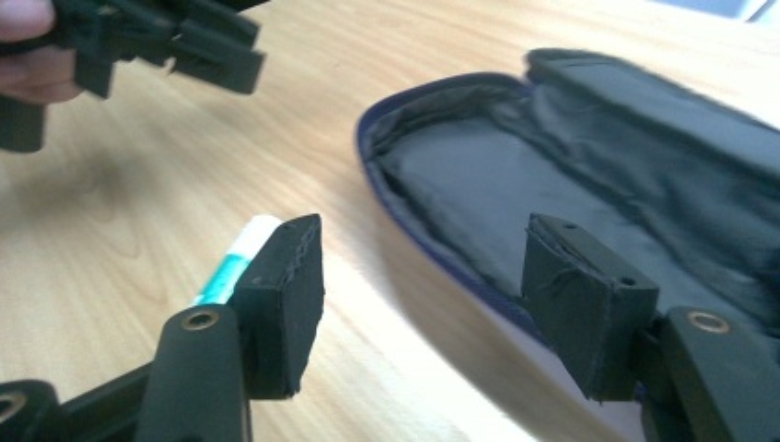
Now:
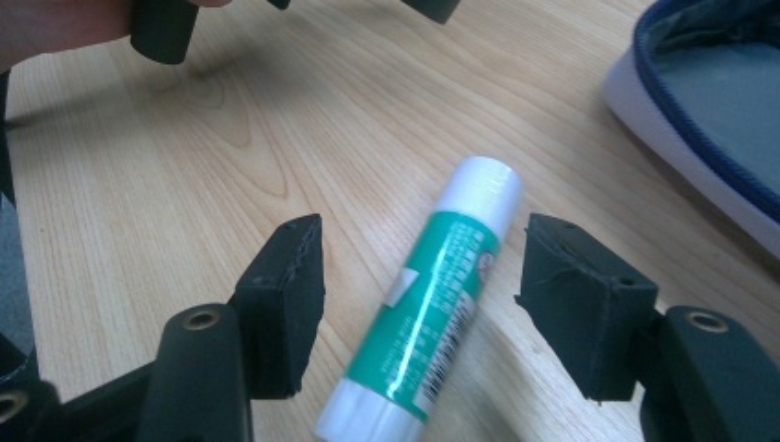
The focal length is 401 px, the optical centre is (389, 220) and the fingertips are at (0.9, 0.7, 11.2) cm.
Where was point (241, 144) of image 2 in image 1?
[106, 219]
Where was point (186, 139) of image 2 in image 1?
[61, 220]
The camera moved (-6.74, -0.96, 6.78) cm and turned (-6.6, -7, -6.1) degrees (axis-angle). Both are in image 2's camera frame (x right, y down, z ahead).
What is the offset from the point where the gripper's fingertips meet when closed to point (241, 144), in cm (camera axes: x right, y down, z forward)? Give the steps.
In image 1: (106, 219)
Lens distortion: small
Corrected for the turn = (106, 219) rotated by (6.6, 7, 6.1) degrees = (175, 149)
Shift in x = 175 - 241 = -66 px
Pixels from centre = 175 - 389 = -214 px
Depth = (focal length · move right - pixels from centre · move ahead) / shift = (401 · (-6.74) - (-214) · 6.78) / (-66) = (-2702.74 - (-1450.92)) / (-66) = -1251.82 / (-66) = 19.0 cm
Right of the camera = (x - centre x) · depth / focal length = (241 - 389) · 19.0 / 401 = -7.0 cm
Down from the camera = (y - centre y) · depth / focal length = (144 - 220) · 19.0 / 401 = -3.6 cm
From the fingertips = (right, down, depth) - fingertips = (-7.0, -3.6, 19.0) - (0.9, 0.7, 11.2) = (-7.9, -4.3, 7.8) cm
Would closing now pinch that exact spot? no
